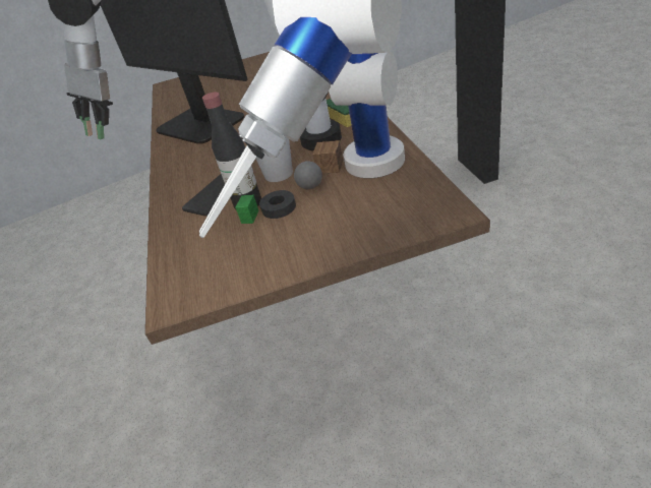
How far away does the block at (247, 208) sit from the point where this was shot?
About 92 centimeters.

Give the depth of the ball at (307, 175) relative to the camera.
It's 96 centimeters away.

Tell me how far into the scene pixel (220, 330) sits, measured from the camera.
200 centimeters or so.

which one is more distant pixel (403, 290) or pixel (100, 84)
Pixel (403, 290) is the more distant one.

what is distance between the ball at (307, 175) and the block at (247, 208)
About 14 centimeters apart.

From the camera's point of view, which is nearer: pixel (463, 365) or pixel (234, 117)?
Pixel (234, 117) is closest.

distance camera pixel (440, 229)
83 centimeters, roughly.

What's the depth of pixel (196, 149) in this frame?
About 125 centimeters.

